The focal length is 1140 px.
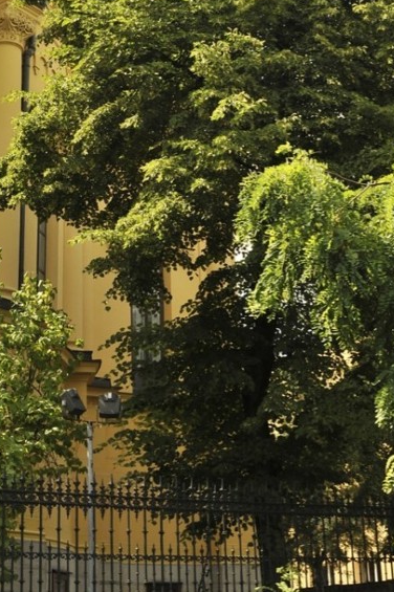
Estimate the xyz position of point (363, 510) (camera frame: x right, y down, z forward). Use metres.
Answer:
(1.89, 2.44, 13.49)

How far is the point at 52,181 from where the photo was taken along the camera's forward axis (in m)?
15.0

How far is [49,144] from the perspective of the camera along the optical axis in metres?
15.1

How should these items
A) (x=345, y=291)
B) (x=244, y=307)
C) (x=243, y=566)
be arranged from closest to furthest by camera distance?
(x=345, y=291)
(x=243, y=566)
(x=244, y=307)

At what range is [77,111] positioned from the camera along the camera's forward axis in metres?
14.7

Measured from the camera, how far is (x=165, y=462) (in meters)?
14.9

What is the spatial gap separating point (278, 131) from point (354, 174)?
3.42 ft

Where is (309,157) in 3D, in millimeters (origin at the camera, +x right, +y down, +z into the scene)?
(1234, -1514, 12435)

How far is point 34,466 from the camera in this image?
13539 mm

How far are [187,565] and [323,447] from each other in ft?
8.05

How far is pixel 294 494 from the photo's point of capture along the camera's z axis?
13.2 meters

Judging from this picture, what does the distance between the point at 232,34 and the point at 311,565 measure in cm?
608

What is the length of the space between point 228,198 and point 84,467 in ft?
12.0

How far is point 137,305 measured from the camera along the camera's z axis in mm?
15142

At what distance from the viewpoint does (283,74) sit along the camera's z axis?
14091 mm

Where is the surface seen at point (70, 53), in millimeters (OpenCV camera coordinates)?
(-1750, -3350, 15499)

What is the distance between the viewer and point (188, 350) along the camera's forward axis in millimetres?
15087

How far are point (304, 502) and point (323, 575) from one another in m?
0.80

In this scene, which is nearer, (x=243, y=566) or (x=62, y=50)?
(x=243, y=566)

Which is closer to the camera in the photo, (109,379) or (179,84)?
(179,84)

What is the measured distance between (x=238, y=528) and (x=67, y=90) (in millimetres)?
5942

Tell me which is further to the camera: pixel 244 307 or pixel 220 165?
pixel 244 307

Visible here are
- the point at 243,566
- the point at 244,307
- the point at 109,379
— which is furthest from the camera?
the point at 109,379
